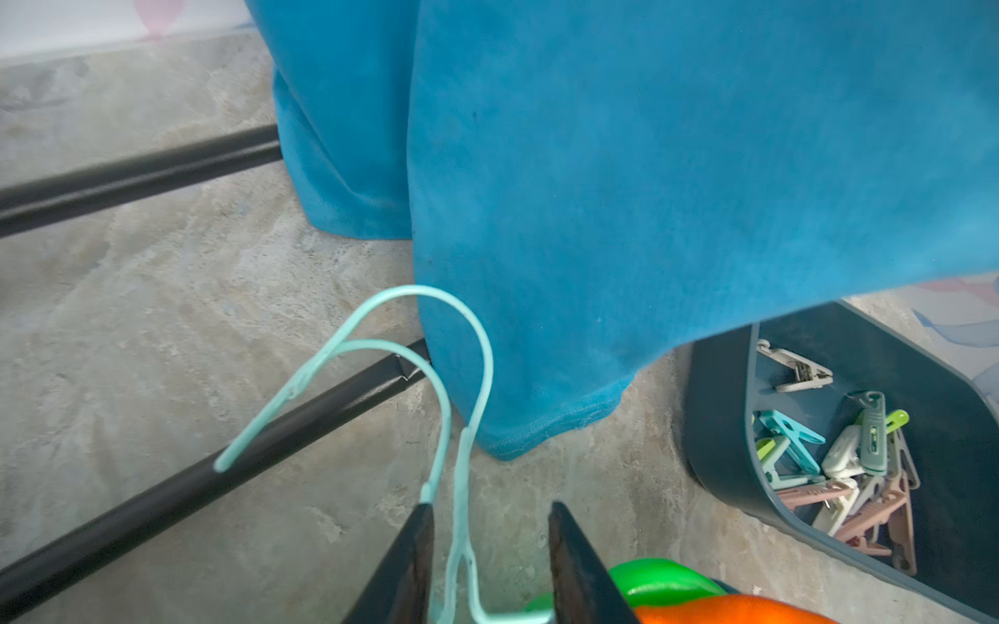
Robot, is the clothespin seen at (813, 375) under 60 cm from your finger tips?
yes
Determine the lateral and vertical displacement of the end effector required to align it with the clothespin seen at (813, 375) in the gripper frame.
right: 27.8 cm, down: 9.0 cm
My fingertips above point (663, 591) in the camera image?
yes
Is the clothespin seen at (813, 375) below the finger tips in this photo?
no
